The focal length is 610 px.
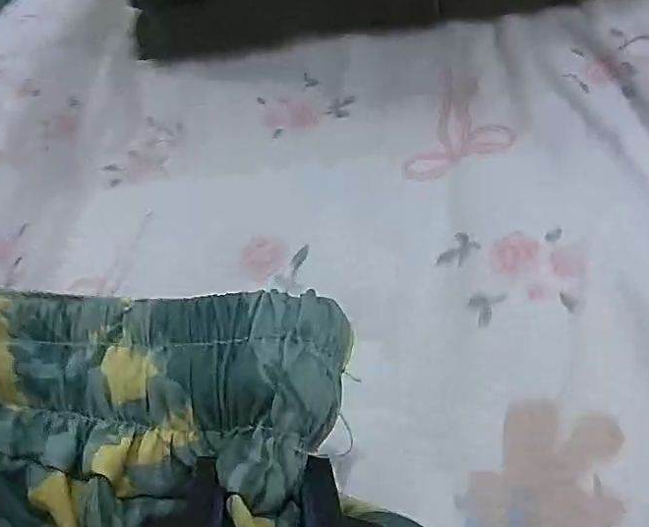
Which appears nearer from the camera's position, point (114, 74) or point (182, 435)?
point (182, 435)

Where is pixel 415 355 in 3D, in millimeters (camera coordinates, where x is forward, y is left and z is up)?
(201, -31, -30)

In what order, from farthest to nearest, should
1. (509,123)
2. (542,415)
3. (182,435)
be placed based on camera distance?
1. (509,123)
2. (542,415)
3. (182,435)

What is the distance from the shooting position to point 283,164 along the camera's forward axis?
27.8 cm

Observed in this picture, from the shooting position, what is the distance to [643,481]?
0.148m

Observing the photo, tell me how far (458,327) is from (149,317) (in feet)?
0.364

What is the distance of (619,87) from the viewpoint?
224 millimetres

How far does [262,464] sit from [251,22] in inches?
10.78

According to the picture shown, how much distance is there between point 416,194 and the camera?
23.9 centimetres

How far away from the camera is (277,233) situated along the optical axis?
10.10 inches

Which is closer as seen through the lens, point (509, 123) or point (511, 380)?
point (511, 380)

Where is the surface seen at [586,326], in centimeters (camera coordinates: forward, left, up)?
(18.2, -8.5, -1.9)

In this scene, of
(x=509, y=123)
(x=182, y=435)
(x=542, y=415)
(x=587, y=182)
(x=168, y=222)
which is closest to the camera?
(x=182, y=435)

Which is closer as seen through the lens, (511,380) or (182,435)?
(182,435)

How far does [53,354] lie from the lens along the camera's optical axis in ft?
0.439

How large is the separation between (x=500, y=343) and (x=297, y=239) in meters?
0.097

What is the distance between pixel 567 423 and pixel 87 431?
0.442 feet

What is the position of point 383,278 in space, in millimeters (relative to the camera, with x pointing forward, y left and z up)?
(224, -22, -5)

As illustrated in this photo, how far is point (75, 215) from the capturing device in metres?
0.319

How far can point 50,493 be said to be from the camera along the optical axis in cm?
12.4

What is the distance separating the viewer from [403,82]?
0.277 meters

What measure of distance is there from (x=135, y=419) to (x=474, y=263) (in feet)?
0.436

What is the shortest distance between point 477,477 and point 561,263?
0.256ft
